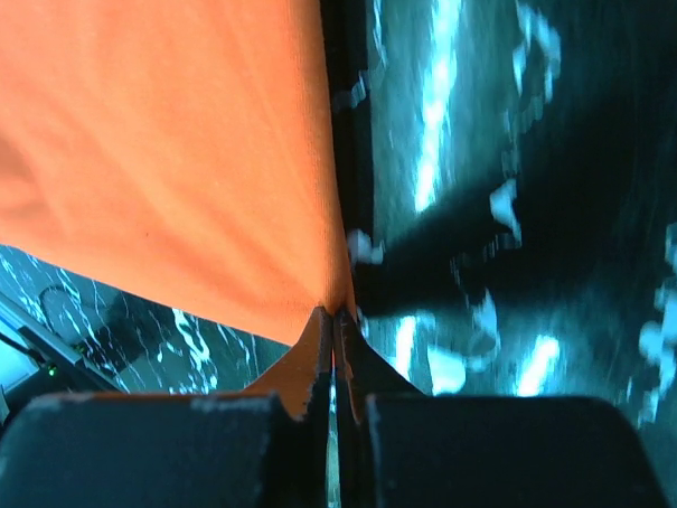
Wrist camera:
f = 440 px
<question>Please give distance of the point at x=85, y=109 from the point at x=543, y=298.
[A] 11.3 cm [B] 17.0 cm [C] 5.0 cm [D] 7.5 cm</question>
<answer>B</answer>
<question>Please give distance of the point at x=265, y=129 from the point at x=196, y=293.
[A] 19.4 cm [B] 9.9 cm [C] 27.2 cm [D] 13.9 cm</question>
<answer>B</answer>
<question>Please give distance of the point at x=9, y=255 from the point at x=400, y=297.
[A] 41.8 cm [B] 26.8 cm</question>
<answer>A</answer>
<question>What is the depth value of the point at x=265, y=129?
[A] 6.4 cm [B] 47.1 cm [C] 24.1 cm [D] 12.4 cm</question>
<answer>D</answer>
